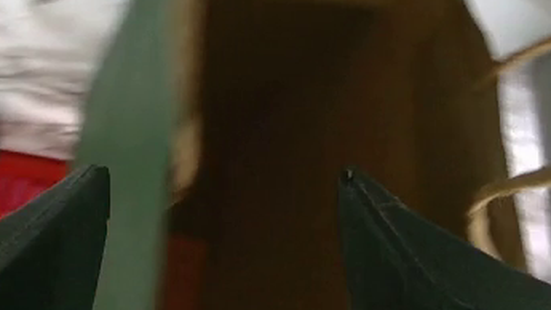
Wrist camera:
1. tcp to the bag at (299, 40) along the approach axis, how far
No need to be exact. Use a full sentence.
Ignoring sideways offset, the bag at (299, 40) is ahead of the fingertips along the gripper's axis by 14 cm.
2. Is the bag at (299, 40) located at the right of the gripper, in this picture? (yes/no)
yes
